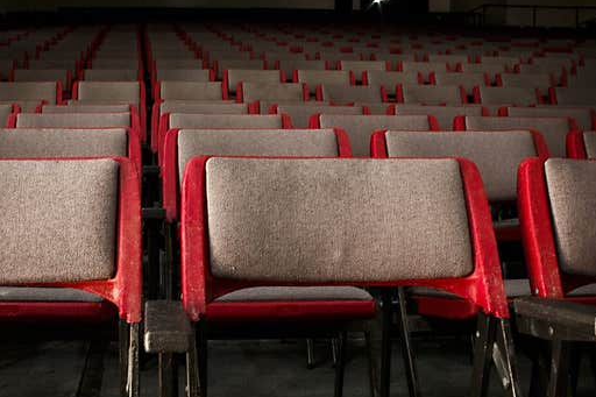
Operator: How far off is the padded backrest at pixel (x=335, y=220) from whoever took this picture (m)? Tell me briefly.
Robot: 1.314 metres, roughly.
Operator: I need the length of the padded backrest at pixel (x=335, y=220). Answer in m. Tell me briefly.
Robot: I make the padded backrest at pixel (x=335, y=220) about 0.398 metres.
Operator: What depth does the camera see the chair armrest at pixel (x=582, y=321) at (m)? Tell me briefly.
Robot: It's 1.022 metres away.
